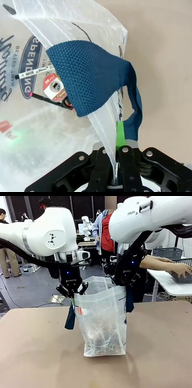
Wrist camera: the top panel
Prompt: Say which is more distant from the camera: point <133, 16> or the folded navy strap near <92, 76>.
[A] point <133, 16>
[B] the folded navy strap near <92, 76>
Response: A

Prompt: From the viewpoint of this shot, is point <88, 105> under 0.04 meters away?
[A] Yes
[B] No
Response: B

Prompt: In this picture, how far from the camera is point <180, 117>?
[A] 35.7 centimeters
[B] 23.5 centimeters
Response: A

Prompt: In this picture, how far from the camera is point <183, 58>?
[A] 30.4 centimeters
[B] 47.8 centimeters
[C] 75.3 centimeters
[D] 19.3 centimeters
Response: A

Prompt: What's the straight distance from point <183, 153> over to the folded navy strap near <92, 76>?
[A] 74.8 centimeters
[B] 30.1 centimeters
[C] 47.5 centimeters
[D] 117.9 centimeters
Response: C

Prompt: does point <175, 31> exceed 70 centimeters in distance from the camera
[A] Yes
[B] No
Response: B

